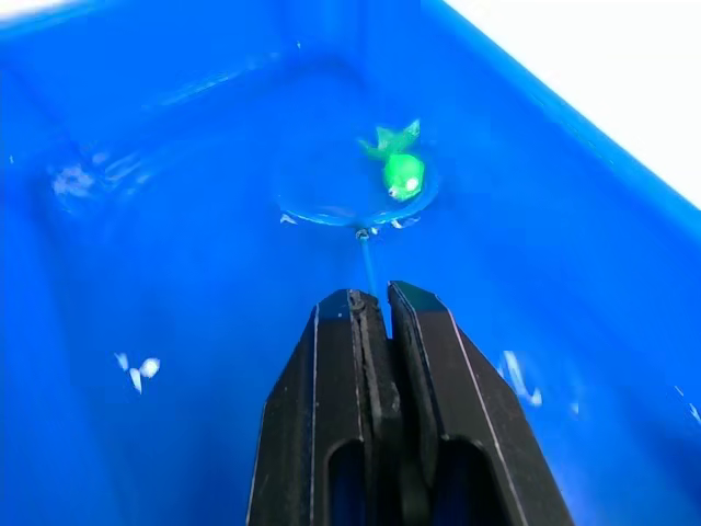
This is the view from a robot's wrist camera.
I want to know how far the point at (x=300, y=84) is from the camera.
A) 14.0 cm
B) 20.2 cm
B
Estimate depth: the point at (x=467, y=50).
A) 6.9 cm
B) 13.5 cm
B
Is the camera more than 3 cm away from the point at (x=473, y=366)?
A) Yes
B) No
A
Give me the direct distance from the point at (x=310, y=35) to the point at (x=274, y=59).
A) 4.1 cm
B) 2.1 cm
B
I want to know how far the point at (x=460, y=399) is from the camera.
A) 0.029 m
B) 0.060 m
B
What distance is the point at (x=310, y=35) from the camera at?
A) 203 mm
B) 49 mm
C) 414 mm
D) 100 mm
A
